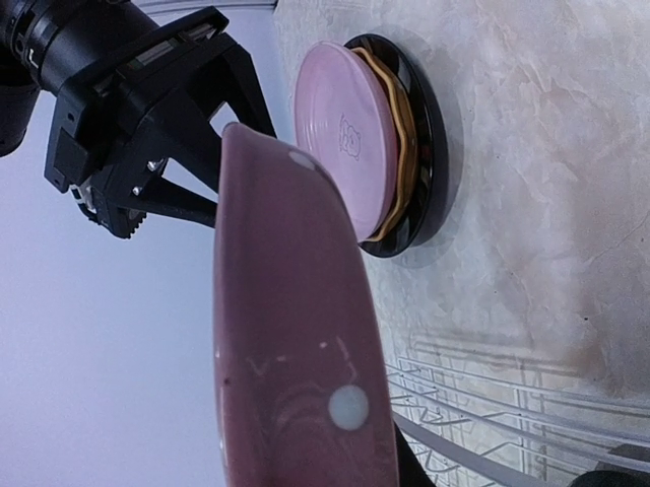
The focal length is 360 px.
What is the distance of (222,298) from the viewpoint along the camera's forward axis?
0.07 metres

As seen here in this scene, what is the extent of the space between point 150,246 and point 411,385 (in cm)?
47.8

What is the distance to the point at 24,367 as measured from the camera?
1.587 feet

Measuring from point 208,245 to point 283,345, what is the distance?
584 mm

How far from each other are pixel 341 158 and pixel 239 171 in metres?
0.30

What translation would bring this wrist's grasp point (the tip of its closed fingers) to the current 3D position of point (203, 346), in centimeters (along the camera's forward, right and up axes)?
(51.3, -22.4, -13.5)

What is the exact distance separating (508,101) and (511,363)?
0.623 feet

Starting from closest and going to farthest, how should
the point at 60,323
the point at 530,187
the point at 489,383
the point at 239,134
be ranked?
the point at 239,134 < the point at 530,187 < the point at 489,383 < the point at 60,323

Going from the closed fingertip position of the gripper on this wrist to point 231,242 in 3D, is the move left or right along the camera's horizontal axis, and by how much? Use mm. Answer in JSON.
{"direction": "left", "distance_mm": 21}

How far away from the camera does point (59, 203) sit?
521 millimetres

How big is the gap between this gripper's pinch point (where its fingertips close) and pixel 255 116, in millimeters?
131

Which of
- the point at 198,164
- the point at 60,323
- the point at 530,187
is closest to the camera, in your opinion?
the point at 198,164

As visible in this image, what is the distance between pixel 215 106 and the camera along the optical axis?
0.521 feet

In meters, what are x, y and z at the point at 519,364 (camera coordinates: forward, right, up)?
(0.231, 0.144, -0.090)

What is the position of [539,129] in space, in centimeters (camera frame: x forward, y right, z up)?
(18.4, 12.9, 7.0)

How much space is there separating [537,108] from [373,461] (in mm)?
210

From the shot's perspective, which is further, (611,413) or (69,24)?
(611,413)

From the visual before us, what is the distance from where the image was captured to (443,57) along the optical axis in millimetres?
245

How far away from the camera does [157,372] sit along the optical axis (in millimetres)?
578

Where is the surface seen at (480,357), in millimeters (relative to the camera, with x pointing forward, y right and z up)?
(274, 130, -96)

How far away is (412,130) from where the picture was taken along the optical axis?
0.26 m

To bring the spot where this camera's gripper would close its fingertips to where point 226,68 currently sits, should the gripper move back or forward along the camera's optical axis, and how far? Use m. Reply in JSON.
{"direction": "forward", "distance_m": 0.048}

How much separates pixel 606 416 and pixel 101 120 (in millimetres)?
297

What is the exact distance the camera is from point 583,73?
0.14m

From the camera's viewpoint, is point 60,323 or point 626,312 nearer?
point 626,312

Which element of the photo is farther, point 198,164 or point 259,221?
point 198,164

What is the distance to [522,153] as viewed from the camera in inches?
7.92
